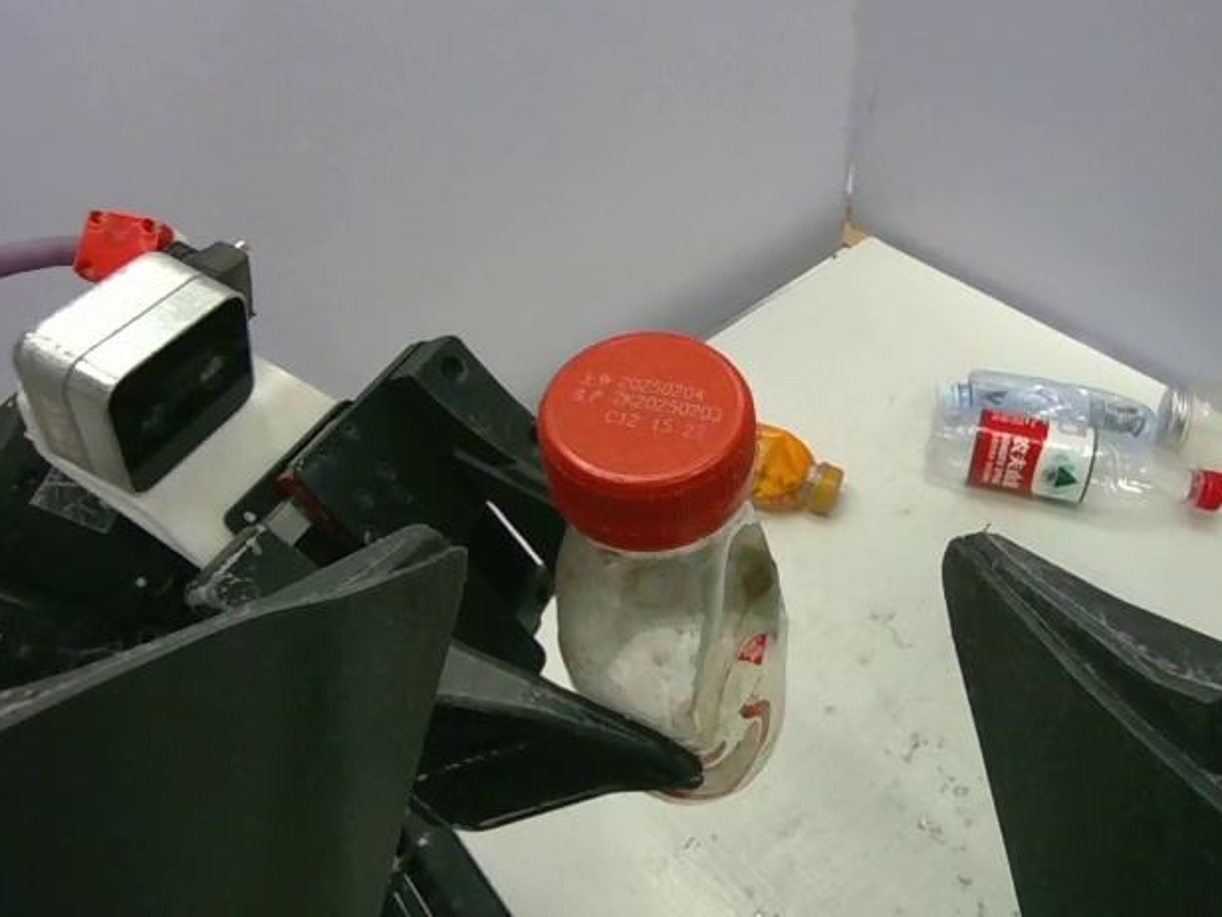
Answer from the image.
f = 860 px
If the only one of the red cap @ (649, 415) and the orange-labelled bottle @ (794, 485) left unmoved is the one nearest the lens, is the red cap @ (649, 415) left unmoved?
Yes.

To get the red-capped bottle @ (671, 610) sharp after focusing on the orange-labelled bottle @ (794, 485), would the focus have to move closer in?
Yes.

